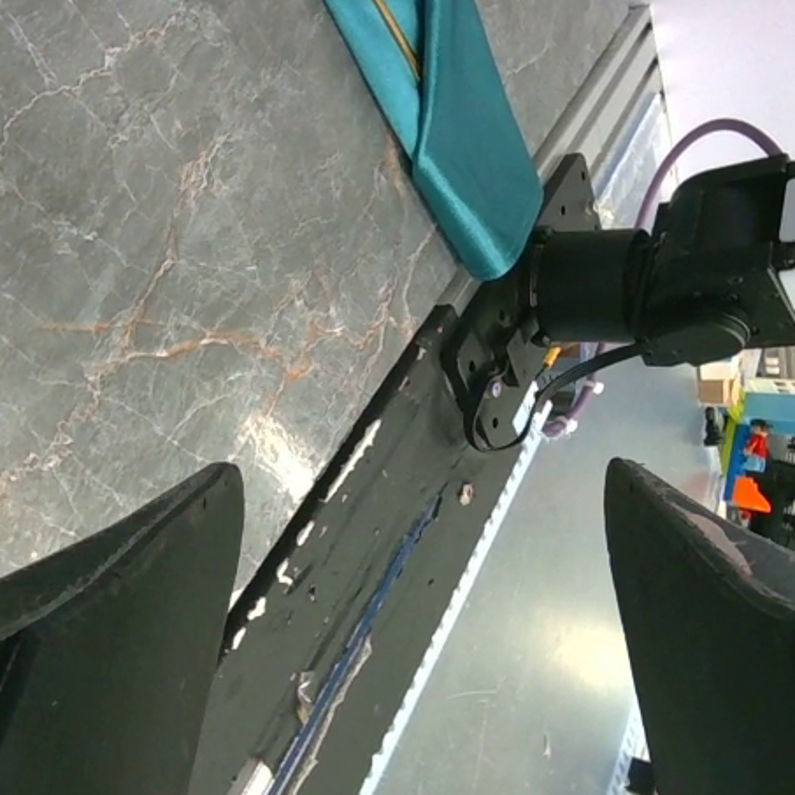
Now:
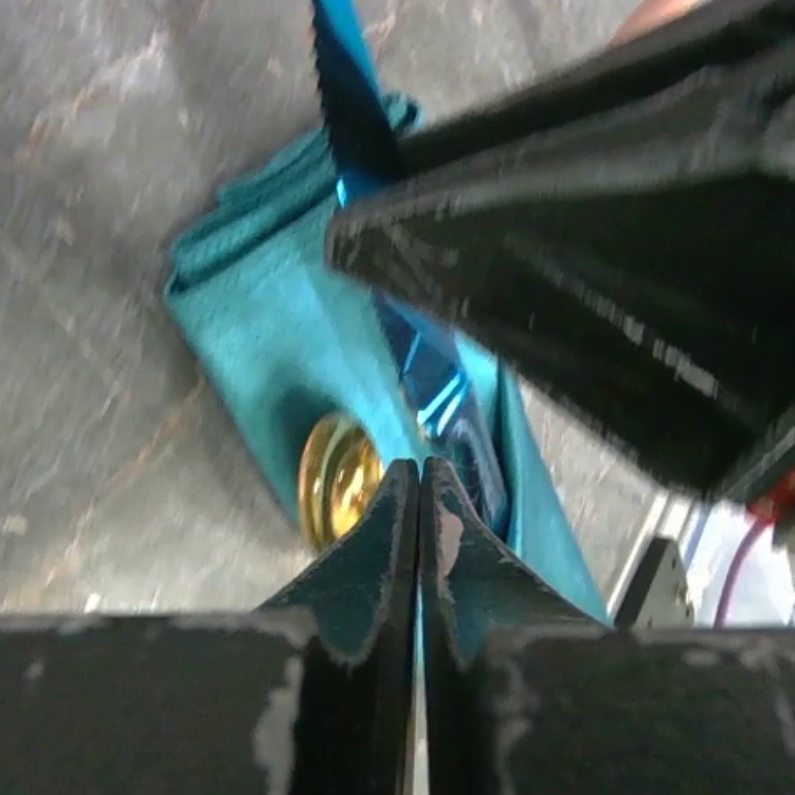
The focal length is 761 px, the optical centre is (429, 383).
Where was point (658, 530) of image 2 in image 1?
[573, 148]
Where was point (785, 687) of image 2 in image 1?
on the gripper
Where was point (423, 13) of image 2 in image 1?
out of view
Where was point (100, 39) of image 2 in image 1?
out of view
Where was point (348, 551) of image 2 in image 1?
on the gripper
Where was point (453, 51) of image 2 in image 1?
out of view
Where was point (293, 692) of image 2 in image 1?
on the gripper
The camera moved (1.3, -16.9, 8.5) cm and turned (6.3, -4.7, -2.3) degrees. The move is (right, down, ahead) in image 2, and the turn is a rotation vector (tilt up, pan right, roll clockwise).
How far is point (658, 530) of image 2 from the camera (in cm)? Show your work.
Same point in image 1: (573, 148)
Lens distortion: small
Without the rotation = (573, 148) rotated by (-6.3, 4.7, 2.3) degrees = (642, 241)
Shift in y = 241 - 530 = -289 px
Pixels from centre = 241 - 383 = -142 px
Depth = (focal length * move down - pixels from centre * move ahead) / shift = (761 * (-16.9) - (-142) * 8.5) / (-289) = (-12860.9 - (-1207)) / (-289) = -11653.9 / (-289) = 40.3 cm
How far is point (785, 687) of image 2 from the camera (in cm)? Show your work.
Same point in image 1: it moves with the camera, so can't triangulate
Estimated depth ~ 3.2 cm
